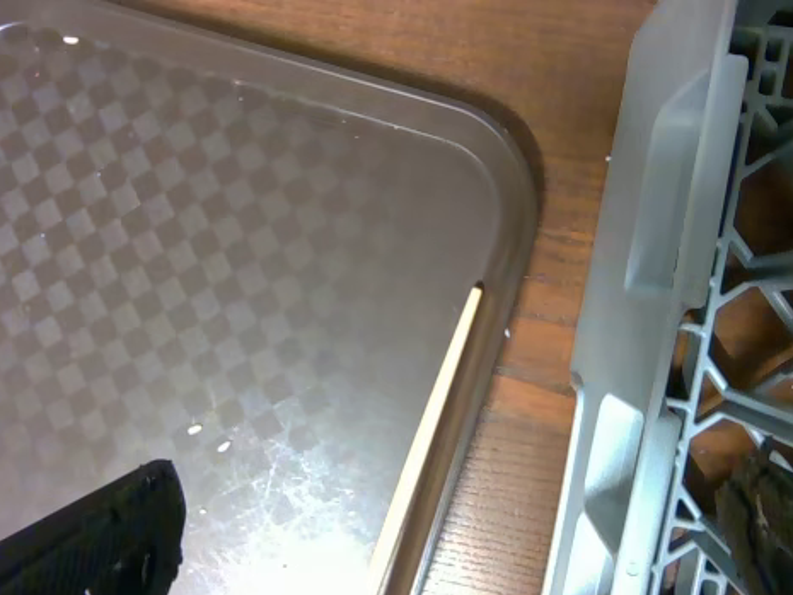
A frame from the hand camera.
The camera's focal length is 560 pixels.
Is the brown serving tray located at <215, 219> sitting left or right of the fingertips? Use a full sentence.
The side of the gripper that the brown serving tray located at <215, 219> is on is the left.
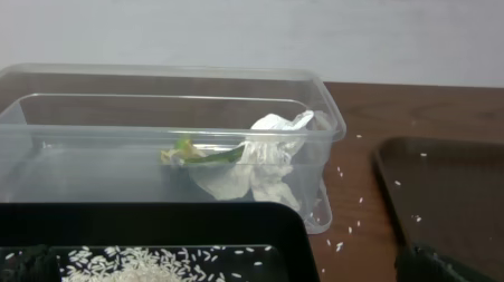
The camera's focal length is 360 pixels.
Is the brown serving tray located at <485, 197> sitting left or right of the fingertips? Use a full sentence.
The side of the gripper that the brown serving tray located at <485, 197> is on is the right.
